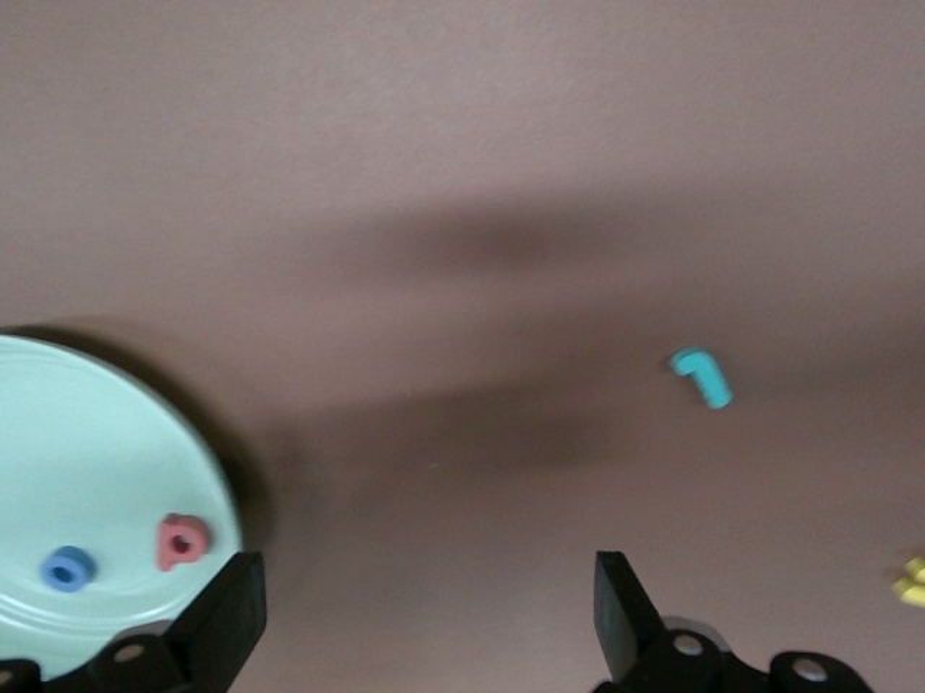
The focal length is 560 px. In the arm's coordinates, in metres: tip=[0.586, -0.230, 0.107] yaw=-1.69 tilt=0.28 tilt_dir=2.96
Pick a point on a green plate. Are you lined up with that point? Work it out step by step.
Green plate: pixel (103, 435)
Where the gripper would land: (449, 396)
Offset right in the image ≈ -0.172 m
Offset up in the image ≈ -0.017 m
Image right, in the arm's axes = (cos(yaw), sin(yaw)) = (cos(-1.69), sin(-1.69)) = (-0.119, -0.993)
Image up, in the arm's axes = (-sin(yaw), cos(yaw)) = (0.993, -0.119)
Move = offset right * image right + offset up * image up = -0.172 * (-0.119, -0.993) + (-0.017) * (0.993, -0.119) = (0.004, 0.173) m
New position = tip + move = (0.586, -0.230) + (0.004, 0.173) = (0.590, -0.057) m
Distance to move = sqrt(0.004^2 + 0.173^2) = 0.173 m
Lined up (within 0.02 m)? 0.173 >= 0.02, so no
